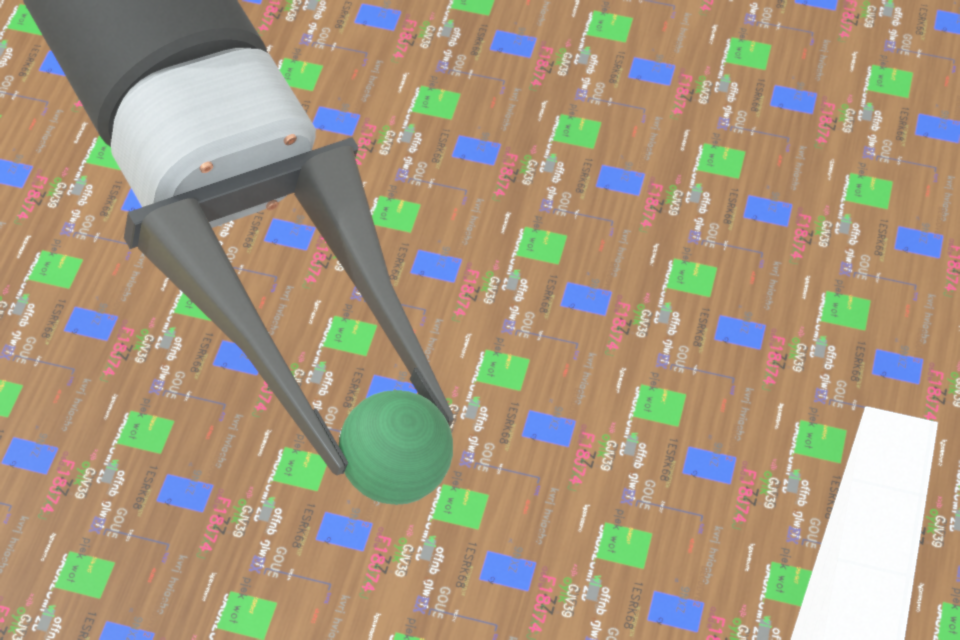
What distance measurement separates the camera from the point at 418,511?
5.816 ft

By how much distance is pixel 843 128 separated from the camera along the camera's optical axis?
203.3cm

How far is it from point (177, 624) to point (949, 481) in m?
0.737

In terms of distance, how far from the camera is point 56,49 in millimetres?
705

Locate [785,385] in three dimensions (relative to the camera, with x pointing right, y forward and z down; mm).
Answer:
(301, 1850, 64)

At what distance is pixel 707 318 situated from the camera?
1895mm

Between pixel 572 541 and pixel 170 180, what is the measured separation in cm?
113.4

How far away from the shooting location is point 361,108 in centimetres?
205.1

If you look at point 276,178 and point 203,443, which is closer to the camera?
point 276,178

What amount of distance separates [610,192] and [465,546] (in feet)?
1.455

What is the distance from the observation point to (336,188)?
27.09 inches

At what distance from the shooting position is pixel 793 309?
190.1 centimetres

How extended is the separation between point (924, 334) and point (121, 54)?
133.9 cm

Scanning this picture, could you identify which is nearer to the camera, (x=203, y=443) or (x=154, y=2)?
(x=154, y=2)

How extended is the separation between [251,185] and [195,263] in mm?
42

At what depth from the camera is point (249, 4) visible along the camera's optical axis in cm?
213.8

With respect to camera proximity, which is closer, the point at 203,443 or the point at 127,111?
the point at 127,111

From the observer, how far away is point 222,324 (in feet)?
2.171

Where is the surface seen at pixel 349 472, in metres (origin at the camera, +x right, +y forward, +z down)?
(-0.045, 0.643, 0.052)

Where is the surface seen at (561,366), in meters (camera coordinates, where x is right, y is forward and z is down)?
(0.081, 1.863, 0.046)

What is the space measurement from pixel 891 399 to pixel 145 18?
1.287m
